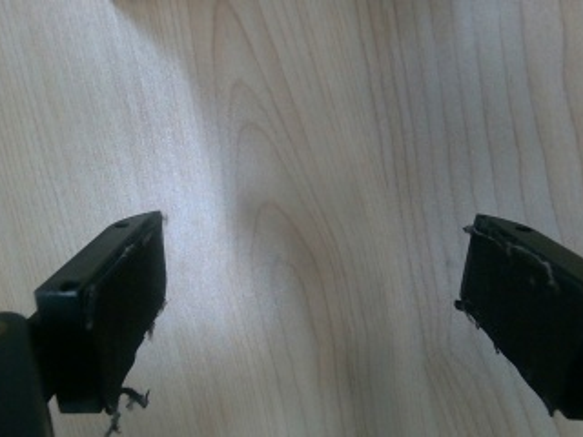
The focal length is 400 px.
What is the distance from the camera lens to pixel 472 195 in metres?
0.14

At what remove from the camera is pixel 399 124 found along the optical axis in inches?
5.60

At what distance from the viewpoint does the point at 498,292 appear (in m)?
0.09

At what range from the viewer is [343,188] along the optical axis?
14.5 cm

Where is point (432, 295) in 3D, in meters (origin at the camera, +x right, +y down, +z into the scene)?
(0.052, 0.029, 0.149)

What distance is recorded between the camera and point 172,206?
14.6cm

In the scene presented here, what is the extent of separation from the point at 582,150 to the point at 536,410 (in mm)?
98

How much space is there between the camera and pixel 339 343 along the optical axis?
0.15m

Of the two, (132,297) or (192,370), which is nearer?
(132,297)

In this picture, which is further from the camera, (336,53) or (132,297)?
(336,53)

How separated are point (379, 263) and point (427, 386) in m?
0.05

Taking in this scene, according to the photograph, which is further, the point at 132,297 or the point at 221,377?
the point at 221,377

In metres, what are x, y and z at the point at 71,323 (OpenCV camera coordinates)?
(-0.036, 0.017, 0.063)

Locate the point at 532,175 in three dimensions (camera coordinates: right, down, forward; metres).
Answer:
(0.086, -0.015, 0.144)

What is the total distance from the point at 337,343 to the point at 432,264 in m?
0.05

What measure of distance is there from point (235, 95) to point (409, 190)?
7.1 cm

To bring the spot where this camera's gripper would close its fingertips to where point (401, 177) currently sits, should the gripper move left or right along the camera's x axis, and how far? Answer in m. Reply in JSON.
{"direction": "right", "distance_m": 0.036}

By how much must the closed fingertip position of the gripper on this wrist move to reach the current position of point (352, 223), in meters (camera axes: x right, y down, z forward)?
(0.018, -0.005, 0.033)

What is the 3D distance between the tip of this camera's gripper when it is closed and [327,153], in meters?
0.04

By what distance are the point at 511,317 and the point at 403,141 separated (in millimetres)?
76

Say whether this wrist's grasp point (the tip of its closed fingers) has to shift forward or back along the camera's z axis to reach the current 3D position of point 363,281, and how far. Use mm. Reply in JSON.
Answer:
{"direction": "forward", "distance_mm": 36}

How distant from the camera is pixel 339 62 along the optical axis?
14.0 cm

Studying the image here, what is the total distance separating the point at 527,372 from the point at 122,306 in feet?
0.27

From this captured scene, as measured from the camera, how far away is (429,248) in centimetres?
14.7

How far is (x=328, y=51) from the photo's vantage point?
0.459 ft
